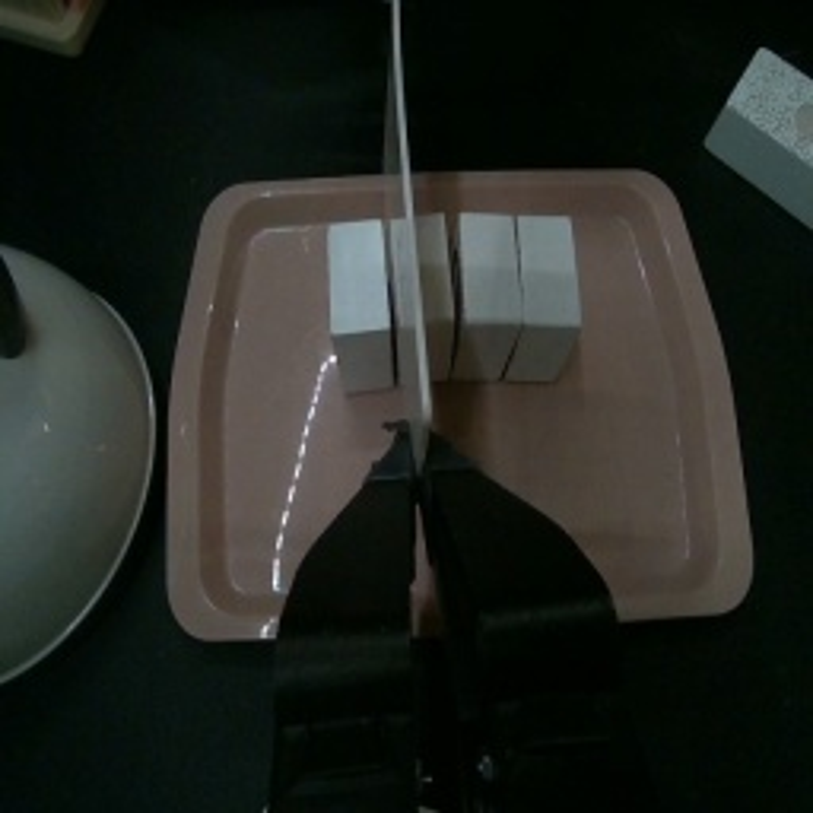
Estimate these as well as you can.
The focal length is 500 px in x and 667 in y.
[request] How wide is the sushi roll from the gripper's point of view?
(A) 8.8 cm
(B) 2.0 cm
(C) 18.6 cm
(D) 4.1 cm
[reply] B
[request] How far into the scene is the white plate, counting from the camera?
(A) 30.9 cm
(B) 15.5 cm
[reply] B
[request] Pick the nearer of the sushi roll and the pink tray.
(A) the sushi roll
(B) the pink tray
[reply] A
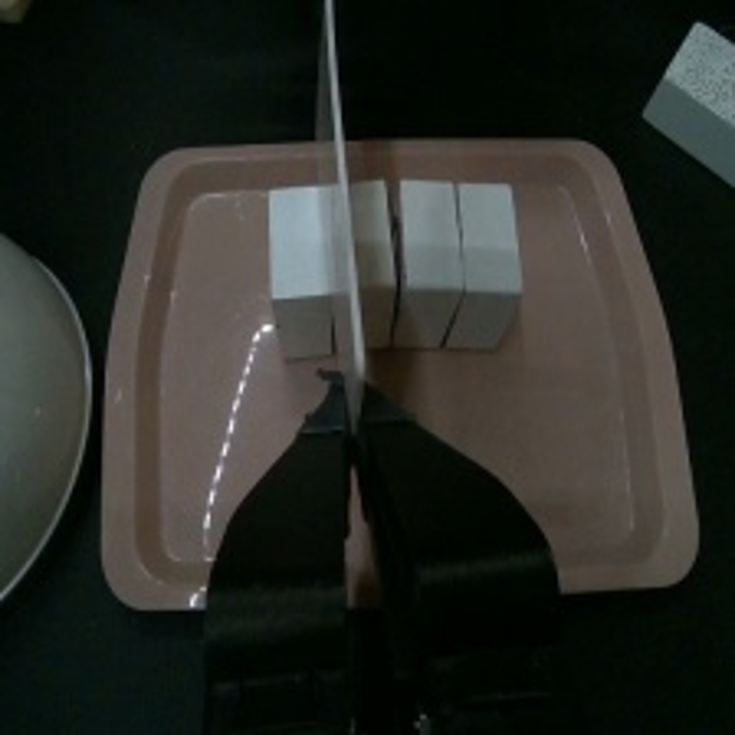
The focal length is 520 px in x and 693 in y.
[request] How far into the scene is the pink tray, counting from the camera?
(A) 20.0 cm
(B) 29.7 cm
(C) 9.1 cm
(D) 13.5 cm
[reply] A
